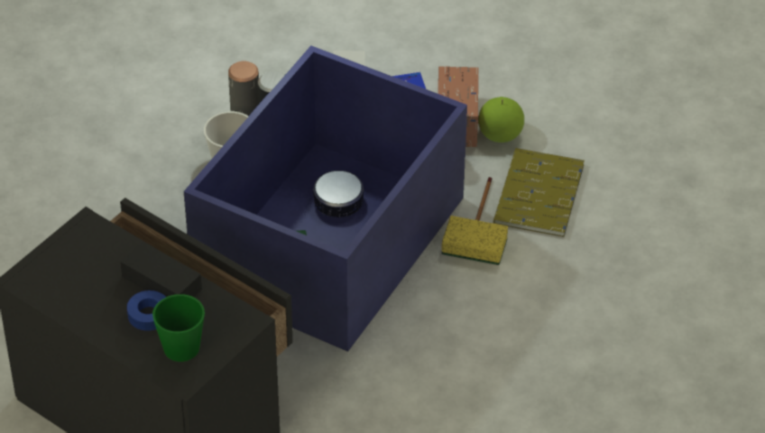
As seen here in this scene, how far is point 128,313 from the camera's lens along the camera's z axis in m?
3.412

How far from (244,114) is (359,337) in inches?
20.31

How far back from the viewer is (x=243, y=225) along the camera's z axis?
366.3cm

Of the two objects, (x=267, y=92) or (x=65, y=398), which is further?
(x=267, y=92)

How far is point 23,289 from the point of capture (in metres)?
3.469

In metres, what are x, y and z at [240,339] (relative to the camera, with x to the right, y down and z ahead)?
(-0.209, 0.181, 3.400)

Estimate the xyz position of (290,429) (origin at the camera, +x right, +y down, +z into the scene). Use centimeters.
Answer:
(-14.4, 33.4, 363.0)

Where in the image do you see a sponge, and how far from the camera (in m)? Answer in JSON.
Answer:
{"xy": [474, 240], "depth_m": 3.871}

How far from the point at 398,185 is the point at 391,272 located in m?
0.173

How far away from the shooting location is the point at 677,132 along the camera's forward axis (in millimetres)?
4101

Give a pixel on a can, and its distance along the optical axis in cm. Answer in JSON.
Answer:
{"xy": [244, 87], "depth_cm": 400.5}

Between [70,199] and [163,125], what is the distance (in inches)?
9.29

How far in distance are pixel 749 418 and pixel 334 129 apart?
89.2cm

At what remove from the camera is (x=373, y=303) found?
3769 millimetres

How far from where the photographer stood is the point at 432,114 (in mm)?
3866

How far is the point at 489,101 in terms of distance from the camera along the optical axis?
4.054 meters

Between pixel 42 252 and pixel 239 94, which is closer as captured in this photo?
pixel 42 252

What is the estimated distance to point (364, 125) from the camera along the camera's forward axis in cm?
397.5
